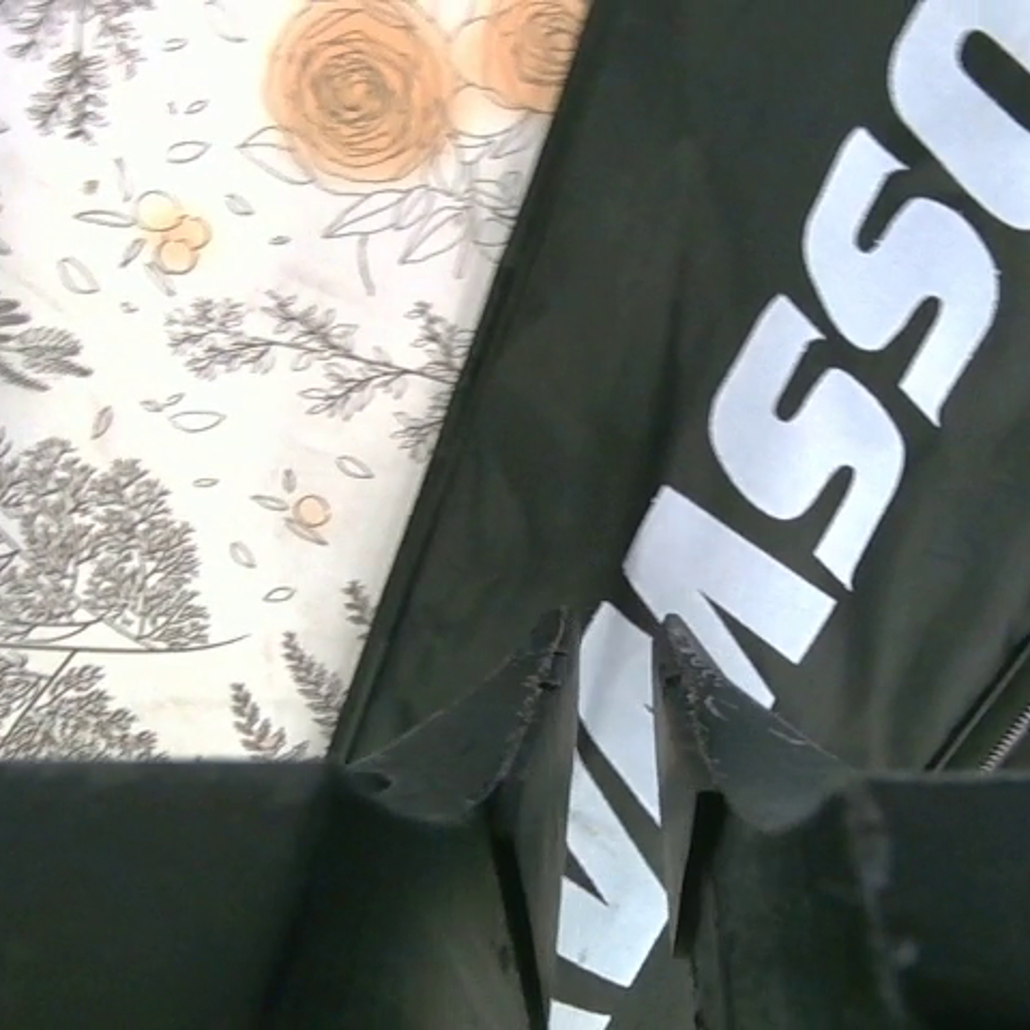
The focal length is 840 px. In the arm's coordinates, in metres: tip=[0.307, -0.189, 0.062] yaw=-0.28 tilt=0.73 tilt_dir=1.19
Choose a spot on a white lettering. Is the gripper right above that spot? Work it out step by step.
White lettering: pixel (928, 256)
Where the gripper would land: (601, 591)
Offset right in the picture ≈ 0.070 m
Offset up in the picture ≈ 0.072 m
Picture right, in the arm's axes = (cos(yaw), sin(yaw)) = (cos(-0.28), sin(-0.28)) = (0.961, -0.276)
Picture up, in the arm's axes = (-sin(yaw), cos(yaw)) = (0.276, 0.961)
Move = offset right × picture right + offset up × picture up = 0.070 × (0.961, -0.276) + 0.072 × (0.276, 0.961) = (0.087, 0.050) m
New position = tip + move = (0.307, -0.189) + (0.087, 0.050) = (0.394, -0.139) m
Length of the move = √(0.087² + 0.050²) = 0.100 m
Lined up (within 0.02 m)? 0.100 ≥ 0.02, so no
